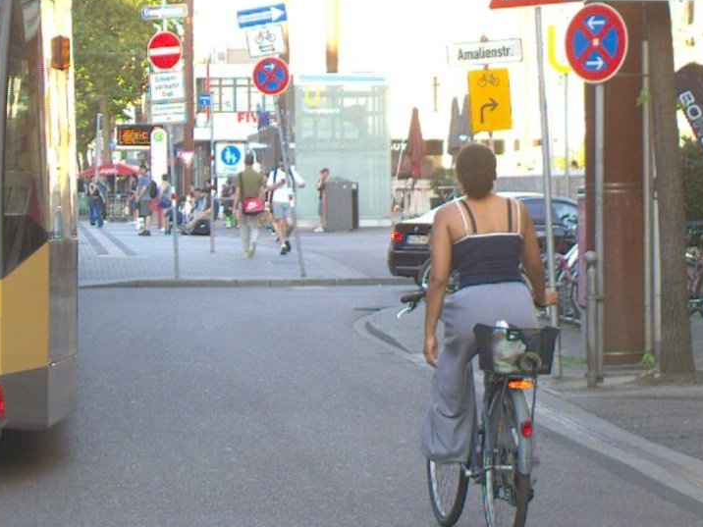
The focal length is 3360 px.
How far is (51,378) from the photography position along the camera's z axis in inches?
655

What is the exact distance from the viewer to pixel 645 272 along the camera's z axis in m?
28.4

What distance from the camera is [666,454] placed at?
20.1m

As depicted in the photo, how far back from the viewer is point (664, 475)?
18499 millimetres

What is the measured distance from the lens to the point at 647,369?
28.0 metres

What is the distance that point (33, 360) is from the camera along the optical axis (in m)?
16.3
